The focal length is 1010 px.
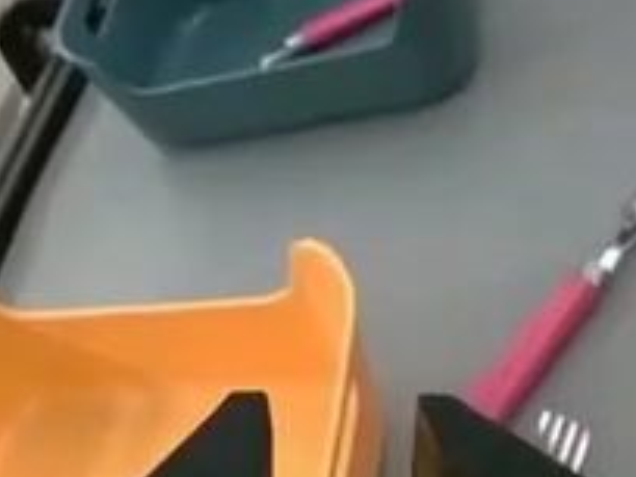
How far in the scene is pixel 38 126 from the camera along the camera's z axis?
1.863 ft

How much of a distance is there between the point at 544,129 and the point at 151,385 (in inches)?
8.02

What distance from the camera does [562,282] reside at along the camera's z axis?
39.7 centimetres

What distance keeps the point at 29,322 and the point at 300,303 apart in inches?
4.88

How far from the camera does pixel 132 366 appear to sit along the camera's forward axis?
1.372 ft

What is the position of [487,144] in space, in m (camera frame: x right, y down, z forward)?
(0.075, -0.041, 0.457)

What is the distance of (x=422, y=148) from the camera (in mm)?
469

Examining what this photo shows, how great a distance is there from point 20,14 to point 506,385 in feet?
1.335

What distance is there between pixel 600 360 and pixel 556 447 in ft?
0.128

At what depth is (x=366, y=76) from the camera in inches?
18.32

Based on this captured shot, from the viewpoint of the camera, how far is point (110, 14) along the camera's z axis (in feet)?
1.792

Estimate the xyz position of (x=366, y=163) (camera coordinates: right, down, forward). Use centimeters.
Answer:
(2.2, -3.5, 47.6)

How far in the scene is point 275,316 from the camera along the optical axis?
0.376 m

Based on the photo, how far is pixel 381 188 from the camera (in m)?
0.463

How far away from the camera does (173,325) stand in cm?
39.4

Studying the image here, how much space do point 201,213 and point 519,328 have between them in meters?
0.174

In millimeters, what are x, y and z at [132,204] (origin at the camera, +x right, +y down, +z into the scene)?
(-96, -17, 512)
